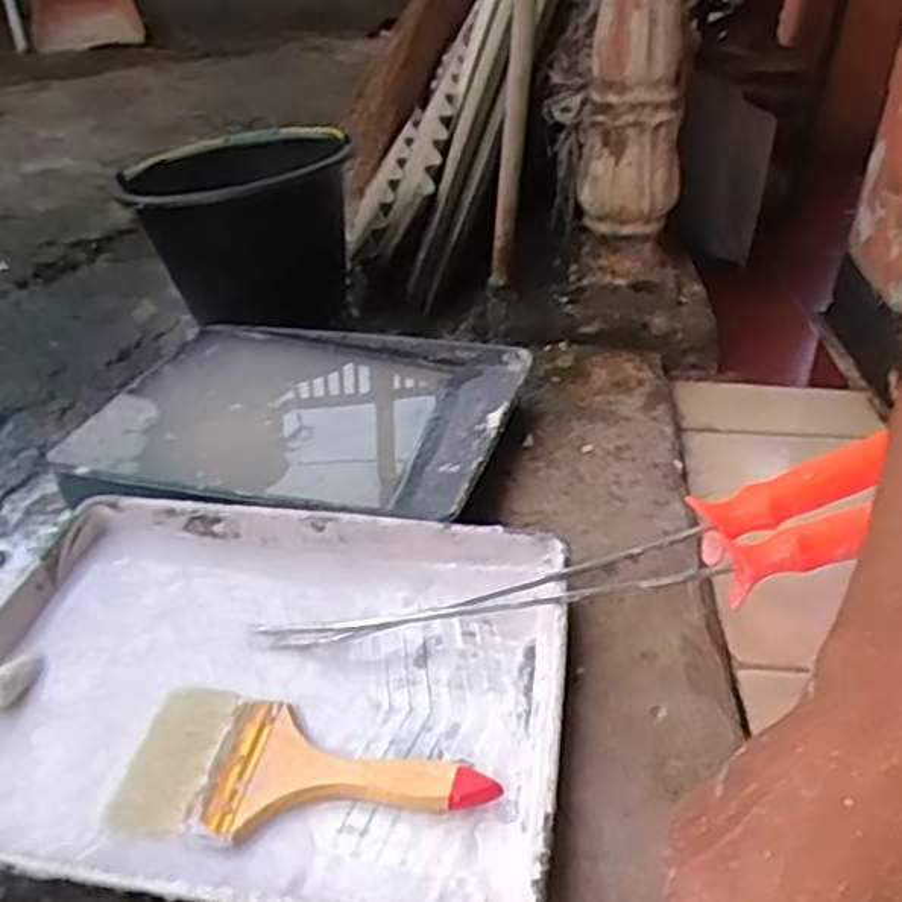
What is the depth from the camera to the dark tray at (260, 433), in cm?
76.1
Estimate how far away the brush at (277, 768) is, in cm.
47.5
